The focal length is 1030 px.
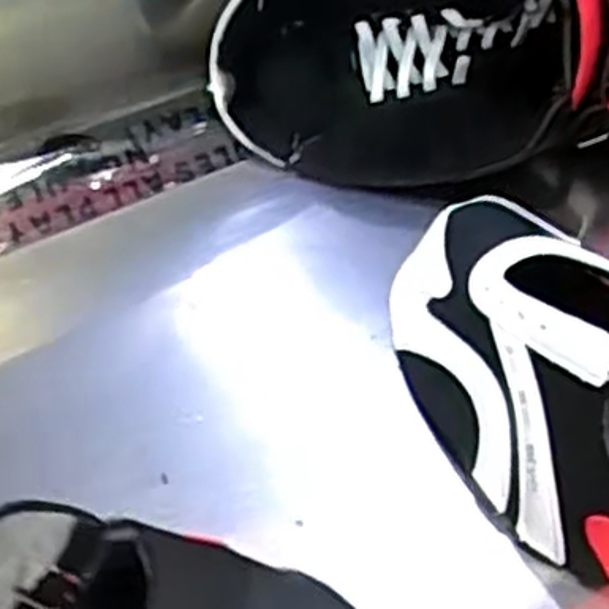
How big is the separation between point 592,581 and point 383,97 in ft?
0.991

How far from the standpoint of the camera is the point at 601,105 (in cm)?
50.4

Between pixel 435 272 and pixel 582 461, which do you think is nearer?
pixel 582 461

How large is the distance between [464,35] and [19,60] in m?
0.234

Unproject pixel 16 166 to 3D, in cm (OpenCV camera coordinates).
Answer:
(-15.3, -7.3, 56.6)

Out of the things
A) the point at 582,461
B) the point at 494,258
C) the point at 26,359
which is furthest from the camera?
the point at 26,359

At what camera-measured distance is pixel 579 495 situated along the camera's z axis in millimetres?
360

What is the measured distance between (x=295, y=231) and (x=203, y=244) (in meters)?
0.048

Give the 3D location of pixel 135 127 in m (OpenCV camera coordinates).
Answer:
(-0.094, -0.099, 0.592)

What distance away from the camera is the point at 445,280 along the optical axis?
464mm

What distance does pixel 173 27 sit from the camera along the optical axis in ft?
1.939

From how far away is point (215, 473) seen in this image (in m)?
0.440

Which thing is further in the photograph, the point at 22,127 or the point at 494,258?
the point at 22,127

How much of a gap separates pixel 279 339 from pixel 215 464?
0.072 metres

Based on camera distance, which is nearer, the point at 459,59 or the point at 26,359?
the point at 26,359

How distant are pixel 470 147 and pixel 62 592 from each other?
32.6 centimetres

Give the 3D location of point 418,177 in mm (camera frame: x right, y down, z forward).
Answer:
(61, -68, 551)

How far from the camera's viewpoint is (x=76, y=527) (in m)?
0.309

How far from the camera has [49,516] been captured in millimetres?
305

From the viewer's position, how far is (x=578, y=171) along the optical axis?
22.11 inches

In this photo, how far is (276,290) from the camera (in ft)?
1.654

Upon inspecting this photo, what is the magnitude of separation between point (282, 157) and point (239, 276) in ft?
0.309

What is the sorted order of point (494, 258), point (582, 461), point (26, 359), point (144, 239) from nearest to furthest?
point (582, 461) < point (494, 258) < point (26, 359) < point (144, 239)
